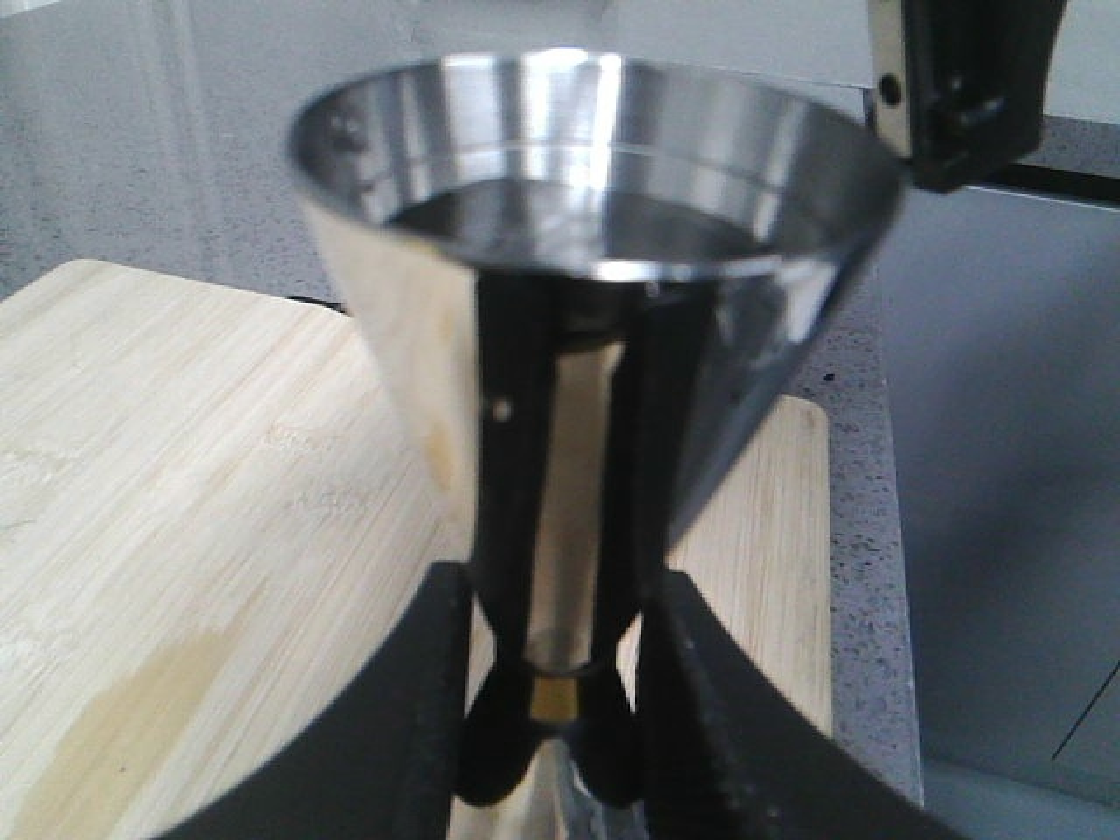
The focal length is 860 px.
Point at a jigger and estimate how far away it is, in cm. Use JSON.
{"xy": [632, 357], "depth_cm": 7.1}
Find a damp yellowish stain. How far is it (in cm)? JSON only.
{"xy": [126, 730], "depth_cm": 17.2}
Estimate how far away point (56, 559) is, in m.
0.206
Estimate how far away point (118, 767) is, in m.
0.166
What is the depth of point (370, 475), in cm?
23.7
